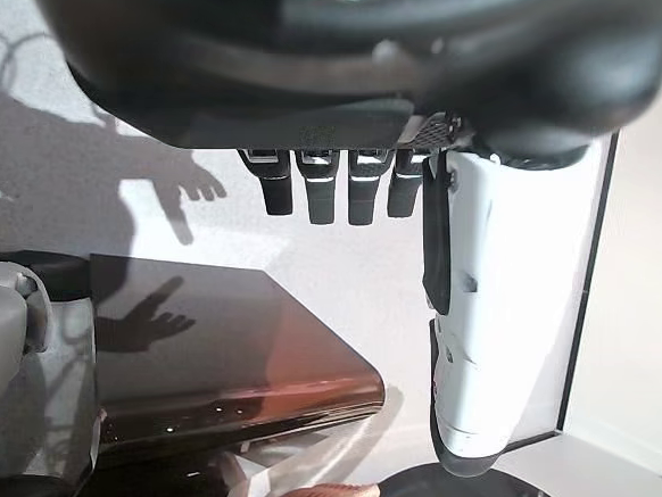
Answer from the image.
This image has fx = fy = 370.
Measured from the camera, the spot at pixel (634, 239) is 134.1 centimeters away.
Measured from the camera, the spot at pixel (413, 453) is 98.9 centimeters away.
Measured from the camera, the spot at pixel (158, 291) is 46.8 centimeters away.
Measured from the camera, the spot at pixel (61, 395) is 51.6 centimeters away.
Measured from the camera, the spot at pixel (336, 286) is 79.1 centimeters away.
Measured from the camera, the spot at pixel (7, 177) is 47.1 centimeters away.
